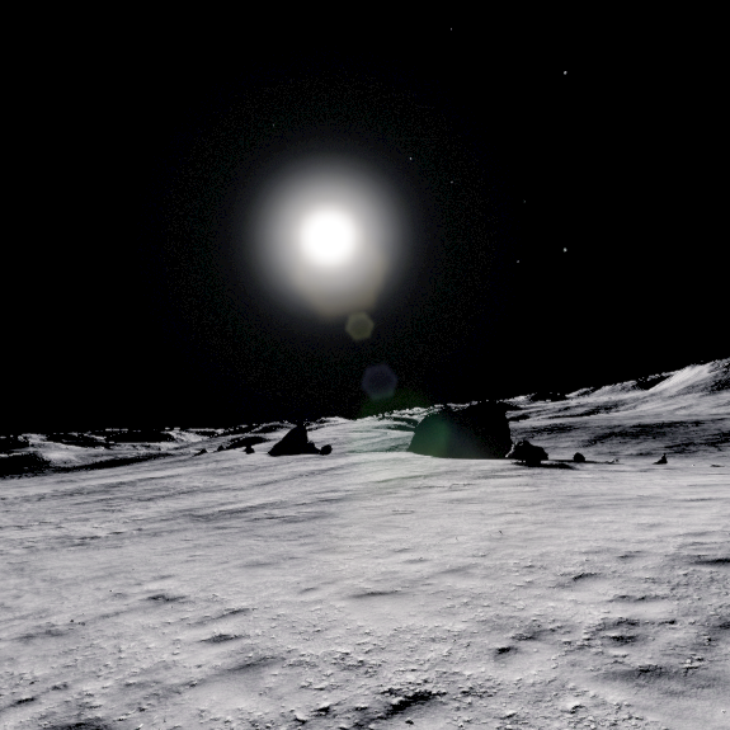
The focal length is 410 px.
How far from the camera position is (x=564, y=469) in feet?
73.7

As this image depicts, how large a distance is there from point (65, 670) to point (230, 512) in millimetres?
14970

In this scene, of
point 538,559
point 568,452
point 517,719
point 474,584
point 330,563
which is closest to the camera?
point 517,719

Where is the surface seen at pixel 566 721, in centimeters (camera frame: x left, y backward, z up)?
(-172, -355, -305)

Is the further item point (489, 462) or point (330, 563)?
point (489, 462)

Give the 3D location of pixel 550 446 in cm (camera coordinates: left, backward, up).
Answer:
(-3431, -7544, -1535)

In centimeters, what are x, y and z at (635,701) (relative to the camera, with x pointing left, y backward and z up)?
(-241, -370, -301)

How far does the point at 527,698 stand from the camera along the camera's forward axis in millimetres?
3898

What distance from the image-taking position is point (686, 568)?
6626 mm

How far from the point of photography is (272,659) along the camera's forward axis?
5204mm

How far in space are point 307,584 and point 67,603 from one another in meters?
5.46

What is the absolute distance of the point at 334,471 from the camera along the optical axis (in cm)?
3407

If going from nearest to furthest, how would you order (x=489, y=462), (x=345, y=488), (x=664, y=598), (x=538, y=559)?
(x=664, y=598) → (x=538, y=559) → (x=345, y=488) → (x=489, y=462)

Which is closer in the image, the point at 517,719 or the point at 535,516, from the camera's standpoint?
the point at 517,719

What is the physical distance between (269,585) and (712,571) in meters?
7.65

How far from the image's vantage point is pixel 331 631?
5794 mm

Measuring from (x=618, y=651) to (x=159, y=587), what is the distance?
8.96m

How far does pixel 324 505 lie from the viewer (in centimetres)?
1810

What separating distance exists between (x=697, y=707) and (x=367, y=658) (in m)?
3.20

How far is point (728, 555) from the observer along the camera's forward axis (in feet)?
22.9

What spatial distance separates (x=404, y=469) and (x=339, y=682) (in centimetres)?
2573

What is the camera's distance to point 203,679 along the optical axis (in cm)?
493

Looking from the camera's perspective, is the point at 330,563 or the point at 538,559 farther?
the point at 330,563
